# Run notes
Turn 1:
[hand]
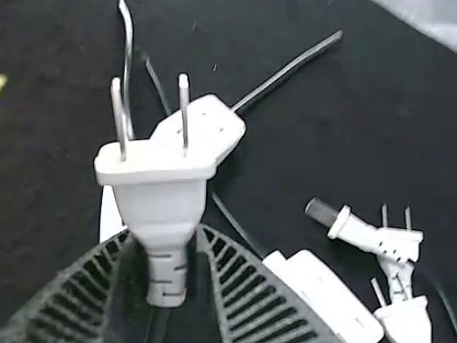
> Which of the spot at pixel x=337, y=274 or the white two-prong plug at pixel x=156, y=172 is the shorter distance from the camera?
the white two-prong plug at pixel x=156, y=172
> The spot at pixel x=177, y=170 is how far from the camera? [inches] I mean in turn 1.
around 4.0 in
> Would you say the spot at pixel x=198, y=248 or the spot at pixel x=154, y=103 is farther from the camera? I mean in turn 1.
the spot at pixel x=154, y=103
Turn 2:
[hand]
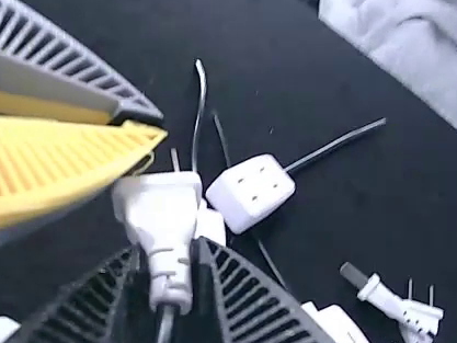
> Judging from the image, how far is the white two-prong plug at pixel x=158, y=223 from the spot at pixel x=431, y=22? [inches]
around 23.3 in
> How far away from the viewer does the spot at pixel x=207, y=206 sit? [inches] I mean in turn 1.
around 9.6 in
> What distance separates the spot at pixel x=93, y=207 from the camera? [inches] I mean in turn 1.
around 8.8 in
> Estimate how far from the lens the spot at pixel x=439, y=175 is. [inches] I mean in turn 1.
around 12.1 in
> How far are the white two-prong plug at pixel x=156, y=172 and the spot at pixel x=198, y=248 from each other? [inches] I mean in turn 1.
around 1.2 in
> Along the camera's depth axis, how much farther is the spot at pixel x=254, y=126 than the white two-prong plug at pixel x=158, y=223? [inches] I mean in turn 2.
around 8.2 in
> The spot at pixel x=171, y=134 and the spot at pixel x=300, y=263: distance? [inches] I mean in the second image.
around 4.2 in
